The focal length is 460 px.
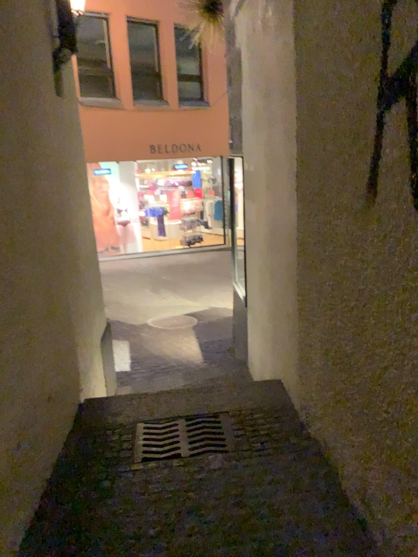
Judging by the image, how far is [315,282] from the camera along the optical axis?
7.13 ft

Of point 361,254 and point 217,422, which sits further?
point 217,422

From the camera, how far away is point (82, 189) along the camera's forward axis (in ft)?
11.1

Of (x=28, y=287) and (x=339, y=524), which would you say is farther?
(x=28, y=287)

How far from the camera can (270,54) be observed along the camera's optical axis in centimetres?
264

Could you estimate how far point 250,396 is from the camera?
287 centimetres

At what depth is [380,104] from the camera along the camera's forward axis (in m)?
1.33

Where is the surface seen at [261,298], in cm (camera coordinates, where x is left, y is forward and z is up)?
(-40, 347, -19)

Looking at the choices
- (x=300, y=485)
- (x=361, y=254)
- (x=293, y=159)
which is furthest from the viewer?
(x=293, y=159)

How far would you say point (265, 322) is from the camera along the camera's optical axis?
344 cm

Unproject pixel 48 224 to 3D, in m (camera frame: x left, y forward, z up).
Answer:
(0.82, 2.38, 0.25)

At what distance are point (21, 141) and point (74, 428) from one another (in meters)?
1.54

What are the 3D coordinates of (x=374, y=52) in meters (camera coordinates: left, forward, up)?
(-0.48, 1.34, 0.63)

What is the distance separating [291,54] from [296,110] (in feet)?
0.97

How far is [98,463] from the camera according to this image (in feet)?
7.30

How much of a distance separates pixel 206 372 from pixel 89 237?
1.91 metres

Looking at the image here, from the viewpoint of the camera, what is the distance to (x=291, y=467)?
214cm

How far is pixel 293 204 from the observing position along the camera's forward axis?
101 inches

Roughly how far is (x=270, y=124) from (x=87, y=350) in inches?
73.4

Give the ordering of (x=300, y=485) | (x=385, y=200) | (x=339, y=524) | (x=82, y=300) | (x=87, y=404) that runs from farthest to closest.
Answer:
(x=82, y=300)
(x=87, y=404)
(x=300, y=485)
(x=339, y=524)
(x=385, y=200)

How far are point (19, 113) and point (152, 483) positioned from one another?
5.77 feet

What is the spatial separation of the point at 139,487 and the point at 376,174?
1635 millimetres

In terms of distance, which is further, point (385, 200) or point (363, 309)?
point (363, 309)
